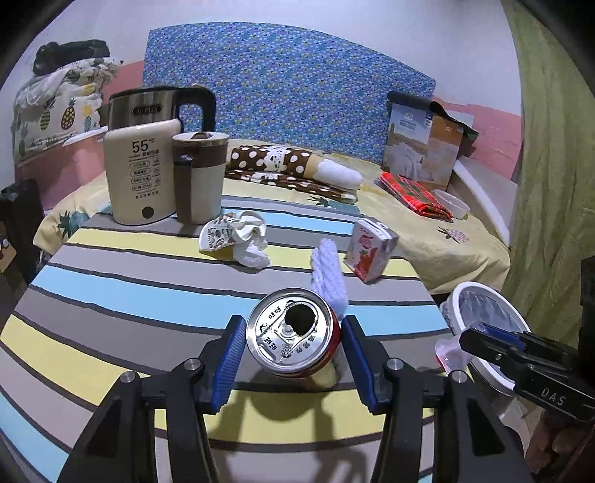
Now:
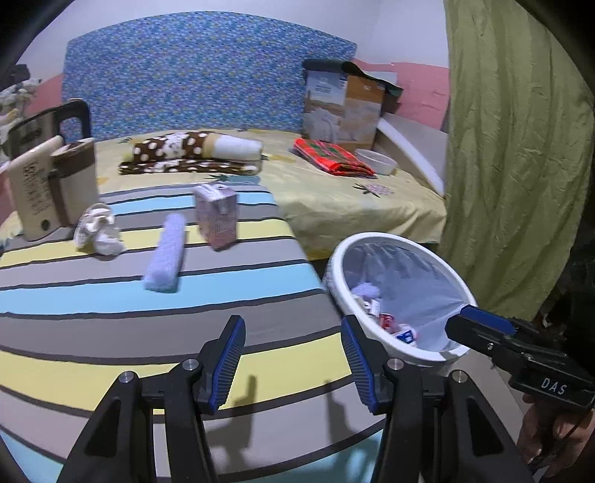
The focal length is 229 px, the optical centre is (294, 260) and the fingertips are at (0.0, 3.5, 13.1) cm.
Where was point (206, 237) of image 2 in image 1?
[355, 269]
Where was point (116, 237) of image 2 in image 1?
[263, 250]
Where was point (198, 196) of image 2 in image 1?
[362, 230]
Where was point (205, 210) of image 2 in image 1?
[370, 245]
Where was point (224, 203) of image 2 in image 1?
[390, 243]
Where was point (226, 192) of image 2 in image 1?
[389, 232]
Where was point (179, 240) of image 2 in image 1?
[339, 268]
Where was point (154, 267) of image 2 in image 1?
[337, 295]
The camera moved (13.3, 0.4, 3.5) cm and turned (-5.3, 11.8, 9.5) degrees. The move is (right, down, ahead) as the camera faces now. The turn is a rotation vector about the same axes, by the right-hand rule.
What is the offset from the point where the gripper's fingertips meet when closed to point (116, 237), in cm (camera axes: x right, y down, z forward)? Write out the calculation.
In image 1: (263, 250)
Lens distortion: too large to triangulate
Estimated depth ~ 23.0 cm
Right of the camera ~ -23.1 cm
Down from the camera ~ -3.0 cm
From the fingertips = (right, down, depth) - fingertips = (-23.1, -3.0, 23.0) - (0.0, 3.5, 13.1) = (-23.1, -6.5, 9.9) cm
If I closed now, would that point be between the fingertips? no
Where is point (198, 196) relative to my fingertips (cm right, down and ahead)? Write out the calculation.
In image 1: (362, 230)
Lens distortion: too large to triangulate
Estimated depth ~ 24.9 cm
Right of the camera ~ -11.6 cm
Down from the camera ~ -7.6 cm
From the fingertips = (right, down, depth) - fingertips = (-11.6, -7.6, 24.9) - (0.0, 3.5, 13.1) = (-11.6, -11.1, 11.8) cm
If I closed now, would that point be between the fingertips? no
